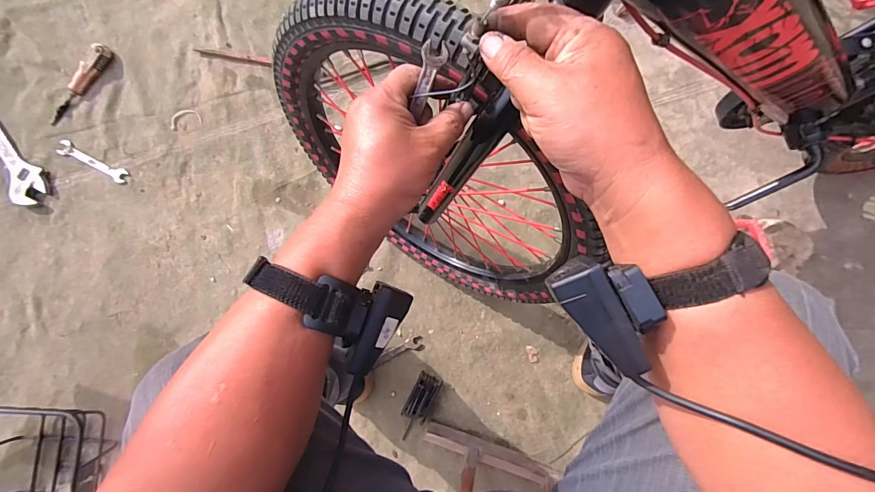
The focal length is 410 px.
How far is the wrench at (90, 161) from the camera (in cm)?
79.4
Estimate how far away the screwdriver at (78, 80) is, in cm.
79.5
